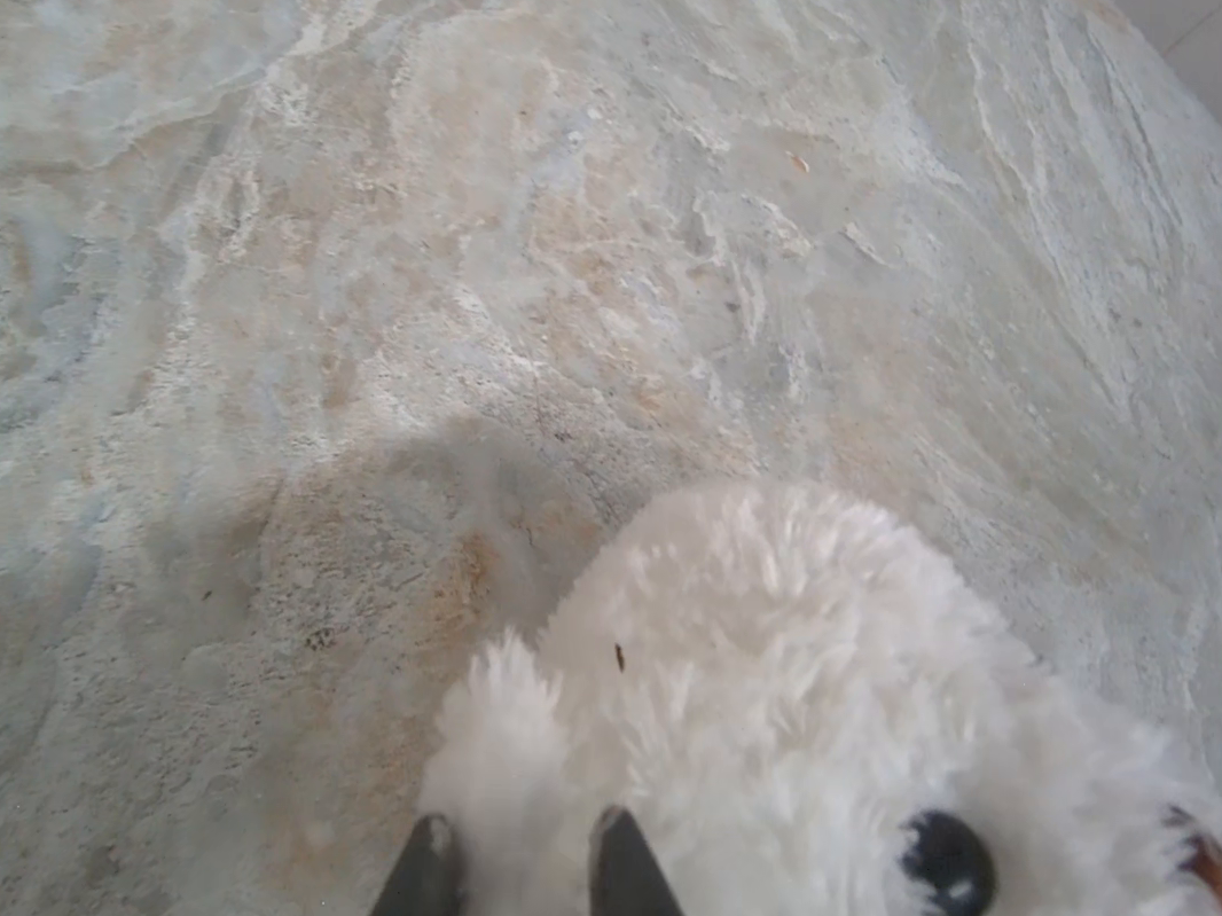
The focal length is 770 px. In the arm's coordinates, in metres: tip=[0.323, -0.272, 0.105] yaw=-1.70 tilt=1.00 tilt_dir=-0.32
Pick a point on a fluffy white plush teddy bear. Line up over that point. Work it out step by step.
Fluffy white plush teddy bear: at (952, 869)
Where the gripper would land: (512, 855)
Error right in the image: about 0.069 m
Error up in the image: about -0.002 m
Image right, in the arm's axes = (cos(yaw), sin(yaw)) = (cos(-1.70), sin(-1.70)) = (-0.129, -0.992)
Image up, in the arm's axes = (-sin(yaw), cos(yaw)) = (0.992, -0.129)
Move = error right * image right + error up * image up = 0.069 * (-0.129, -0.992) + (-0.002) * (0.992, -0.129) = (-0.011, -0.068) m
Goal = tip + move = (0.323, -0.272) + (-0.011, -0.068) = (0.312, -0.340) m
Distance to move = sqrt((-0.011)^2 + (-0.068)^2) = 0.069 m
Lined up already (within 0.02 m)? 0.069 >= 0.02, so no
